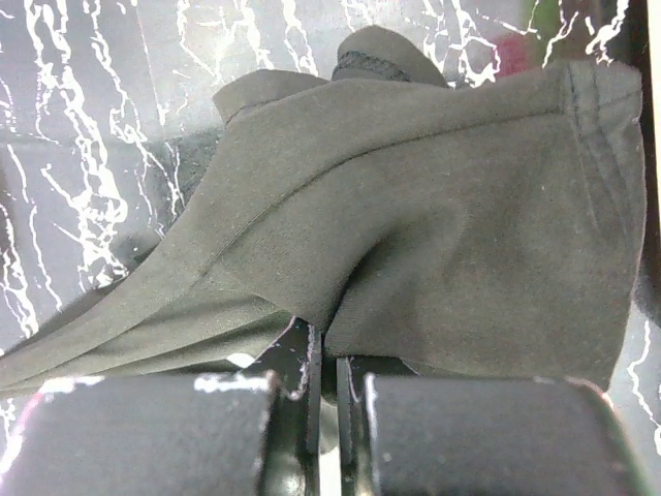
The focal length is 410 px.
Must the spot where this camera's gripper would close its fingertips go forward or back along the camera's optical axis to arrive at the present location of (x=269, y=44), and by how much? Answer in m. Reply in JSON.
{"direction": "forward", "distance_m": 0.167}

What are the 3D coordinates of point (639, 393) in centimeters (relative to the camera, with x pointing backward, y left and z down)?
(-32.6, -24.9, 11.5)

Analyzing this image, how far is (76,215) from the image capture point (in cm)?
37.6

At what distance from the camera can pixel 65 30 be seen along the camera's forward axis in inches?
13.40

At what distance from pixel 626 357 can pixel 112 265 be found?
1.496ft

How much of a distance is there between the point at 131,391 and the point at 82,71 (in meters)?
0.406

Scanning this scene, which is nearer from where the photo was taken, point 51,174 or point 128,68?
point 128,68

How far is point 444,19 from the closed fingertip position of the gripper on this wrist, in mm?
251

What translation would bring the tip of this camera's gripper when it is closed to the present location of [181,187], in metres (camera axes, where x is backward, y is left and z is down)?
(-0.204, 0.132, -0.076)

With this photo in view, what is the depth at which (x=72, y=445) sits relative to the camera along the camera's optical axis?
0.103 feet

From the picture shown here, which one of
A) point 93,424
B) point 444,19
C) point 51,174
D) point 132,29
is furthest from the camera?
point 51,174

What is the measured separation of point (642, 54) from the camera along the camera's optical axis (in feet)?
0.907

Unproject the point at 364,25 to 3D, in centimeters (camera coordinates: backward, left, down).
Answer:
(-30.2, -2.2, -17.1)

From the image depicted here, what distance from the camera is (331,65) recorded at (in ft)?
1.022

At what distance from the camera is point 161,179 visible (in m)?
0.354

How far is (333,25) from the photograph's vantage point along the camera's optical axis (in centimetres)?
30.5

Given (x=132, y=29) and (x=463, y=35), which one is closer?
(x=463, y=35)

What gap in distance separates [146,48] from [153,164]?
0.312 ft

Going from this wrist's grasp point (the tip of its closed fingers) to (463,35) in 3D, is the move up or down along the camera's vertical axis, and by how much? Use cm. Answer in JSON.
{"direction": "up", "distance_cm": 17.7}

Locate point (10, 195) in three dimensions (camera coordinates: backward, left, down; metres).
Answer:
(-0.383, 0.310, -0.054)

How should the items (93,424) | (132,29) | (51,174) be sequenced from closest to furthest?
(93,424) → (132,29) → (51,174)

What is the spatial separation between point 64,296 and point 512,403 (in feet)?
1.515

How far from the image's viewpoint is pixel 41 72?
0.352 m

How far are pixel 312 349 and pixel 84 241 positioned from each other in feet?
1.203

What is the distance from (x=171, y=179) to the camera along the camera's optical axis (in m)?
0.353

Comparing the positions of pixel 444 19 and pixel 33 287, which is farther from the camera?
pixel 33 287

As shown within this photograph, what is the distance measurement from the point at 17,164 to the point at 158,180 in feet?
0.477
